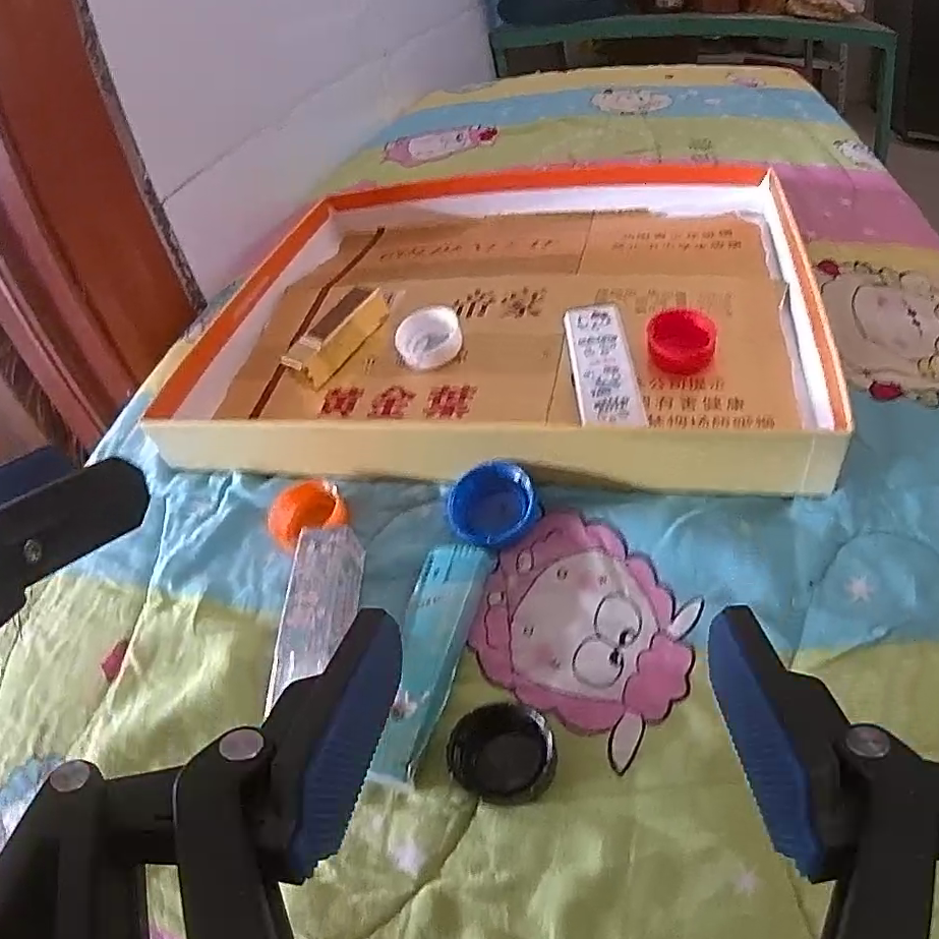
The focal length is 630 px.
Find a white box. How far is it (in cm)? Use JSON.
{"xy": [598, 364], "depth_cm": 25.4}
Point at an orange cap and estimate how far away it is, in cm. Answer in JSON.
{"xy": [305, 510], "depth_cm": 23.4}
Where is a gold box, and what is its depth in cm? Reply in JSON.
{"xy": [343, 339], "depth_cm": 29.1}
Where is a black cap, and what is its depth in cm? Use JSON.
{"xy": [503, 754], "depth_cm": 16.4}
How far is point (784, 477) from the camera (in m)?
0.208
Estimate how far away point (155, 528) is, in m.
0.243
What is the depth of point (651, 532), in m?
0.210
